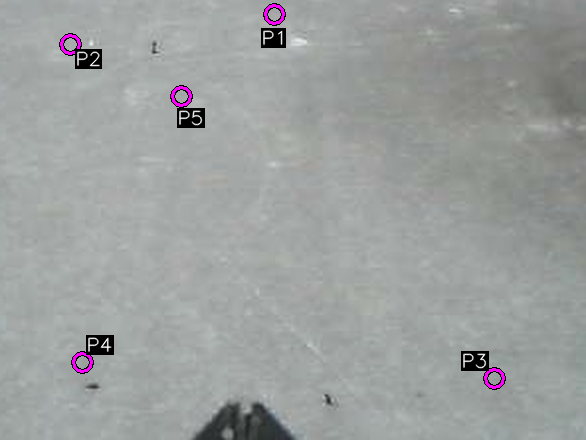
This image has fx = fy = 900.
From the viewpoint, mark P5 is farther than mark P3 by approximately 6 inches.
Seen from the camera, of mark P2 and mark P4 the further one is mark P2.
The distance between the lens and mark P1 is 20 inches.
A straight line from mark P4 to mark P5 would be 7 inches long.
